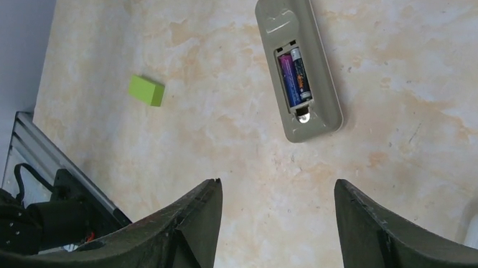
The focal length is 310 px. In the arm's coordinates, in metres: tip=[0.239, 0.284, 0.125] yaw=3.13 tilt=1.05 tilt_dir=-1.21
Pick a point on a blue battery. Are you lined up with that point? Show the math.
Blue battery: pixel (293, 94)
Going straight down, the gripper lands at: (353, 178)
Error right in the image: about -0.041 m
Error up in the image: about 0.067 m
Image right, in the arm's axes = (cos(yaw), sin(yaw)) = (cos(3.13), sin(3.13)) = (-1.000, 0.012)
Image up, in the arm's axes = (-sin(yaw), cos(yaw)) = (-0.012, -1.000)
Move = error right * image right + error up * image up = -0.041 * (-1.000, 0.012) + 0.067 * (-0.012, -1.000) = (0.040, -0.067) m
New position = tip + move = (0.239, 0.284) + (0.040, -0.067) = (0.279, 0.217) m
Distance to move = sqrt(0.040^2 + (-0.067)^2) = 0.078 m
Lined up (within 0.02 m)? 0.078 >= 0.02, so no
